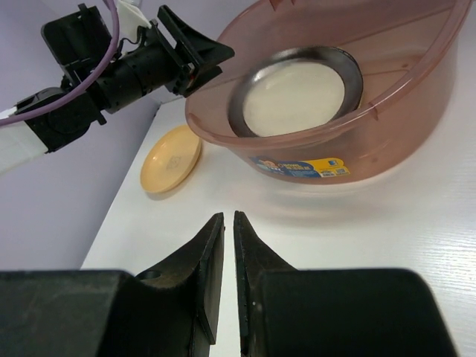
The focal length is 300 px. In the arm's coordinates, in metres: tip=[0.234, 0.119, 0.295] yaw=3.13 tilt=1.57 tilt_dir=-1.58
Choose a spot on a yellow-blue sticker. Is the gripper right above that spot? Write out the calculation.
Yellow-blue sticker: at (323, 167)
Spot straight below the gripper: (374, 328)
Error right in the image: about 0.006 m (measured in the arm's xy plane; from this camera angle, the point appears left of the landing spot)
Error up in the image: about 0.179 m
Image right, in the arm's axes = (cos(yaw), sin(yaw)) = (cos(3.13), sin(3.13)) = (-1.000, 0.012)
Image up, in the arm's axes = (-sin(yaw), cos(yaw)) = (-0.012, -1.000)
Move = error right * image right + error up * image up = 0.006 * (-1.000, 0.012) + 0.179 * (-0.012, -1.000) = (-0.008, -0.179) m
Goal = tip + move = (0.234, 0.119) + (-0.008, -0.179) = (0.226, -0.060) m
Distance to move = sqrt((-0.008)^2 + (-0.179)^2) = 0.179 m
Lined up (within 0.02 m)? 0.179 >= 0.02, so no
